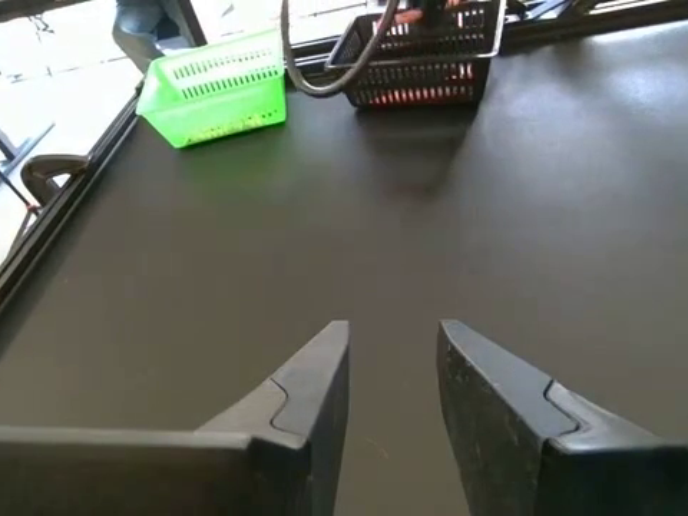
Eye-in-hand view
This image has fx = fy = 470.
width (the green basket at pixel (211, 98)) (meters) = 0.15
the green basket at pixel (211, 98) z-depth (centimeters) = 45
